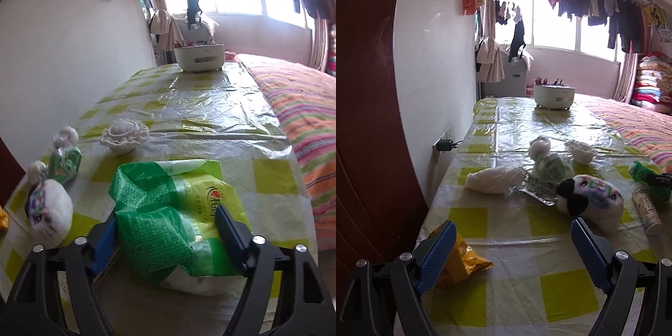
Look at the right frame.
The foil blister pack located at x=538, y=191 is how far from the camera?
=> ~10.2in
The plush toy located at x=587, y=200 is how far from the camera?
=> ~8.0in
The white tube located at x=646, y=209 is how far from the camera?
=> ~8.2in
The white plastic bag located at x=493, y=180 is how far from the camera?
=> ~10.0in
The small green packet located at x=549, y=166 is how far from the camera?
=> ~10.6in
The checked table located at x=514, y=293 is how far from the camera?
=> ~5.6in
